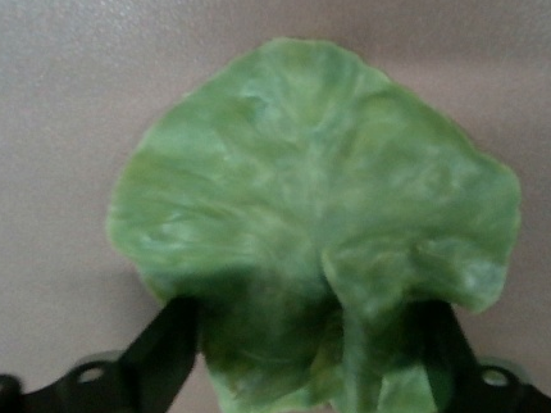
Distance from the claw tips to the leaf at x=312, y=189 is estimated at 0.064 m.
